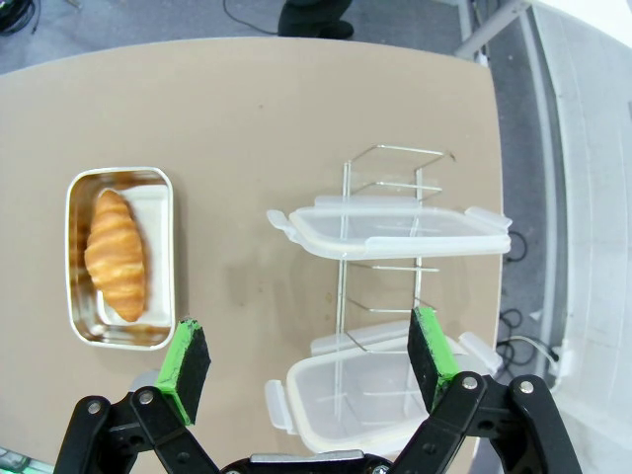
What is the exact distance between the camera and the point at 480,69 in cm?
42.6

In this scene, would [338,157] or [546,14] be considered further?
[546,14]

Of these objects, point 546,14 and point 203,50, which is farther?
point 546,14

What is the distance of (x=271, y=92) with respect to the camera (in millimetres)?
400

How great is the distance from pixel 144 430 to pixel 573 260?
5.785 ft

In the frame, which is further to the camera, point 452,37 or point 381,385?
point 452,37

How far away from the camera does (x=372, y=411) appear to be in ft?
1.30

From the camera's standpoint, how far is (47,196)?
37.3 cm

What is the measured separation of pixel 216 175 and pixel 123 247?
0.13 metres

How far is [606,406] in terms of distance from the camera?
102.1 cm

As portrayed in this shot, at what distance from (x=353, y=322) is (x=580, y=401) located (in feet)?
4.90

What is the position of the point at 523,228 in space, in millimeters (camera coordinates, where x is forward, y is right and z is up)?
(1452, 924, 66)

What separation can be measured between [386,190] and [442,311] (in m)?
0.16

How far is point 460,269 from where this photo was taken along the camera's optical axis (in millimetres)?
415

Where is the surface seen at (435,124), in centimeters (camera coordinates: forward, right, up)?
(41.8, 14.5, 14.8)

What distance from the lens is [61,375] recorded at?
0.36 m

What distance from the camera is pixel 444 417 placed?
0.08 meters

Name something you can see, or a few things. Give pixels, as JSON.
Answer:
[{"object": "wire rack", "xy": [390, 158]}]
